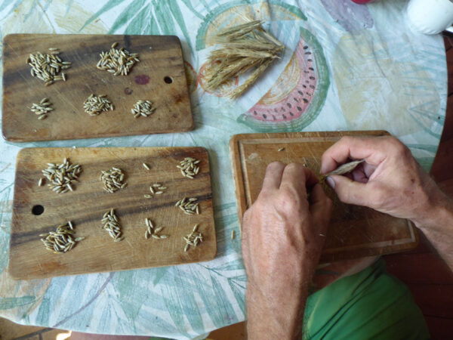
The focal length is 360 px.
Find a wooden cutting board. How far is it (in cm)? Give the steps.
Location: (100, 202)
Edge pixels: (11, 224), (211, 200)
Apparent size = sqrt((211 - 11)^2 + (224 - 200)^2) = 201 px
Actual size: about 22.8 cm
Depth = focal length * actual size / apparent size = 360 * 22.8 / 201 = 40.8 cm
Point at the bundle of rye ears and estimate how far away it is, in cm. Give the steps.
Location: (241, 55)
Edge pixels: (206, 85), (268, 33)
Apparent size = sqrt((268 - 206)^2 + (85 - 33)^2) = 81 px
Actual size: about 11.0 cm
Depth = focal length * actual size / apparent size = 360 * 11.0 / 81 = 48.9 cm
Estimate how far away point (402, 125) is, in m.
0.528
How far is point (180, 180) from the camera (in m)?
0.434
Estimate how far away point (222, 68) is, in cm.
48.2
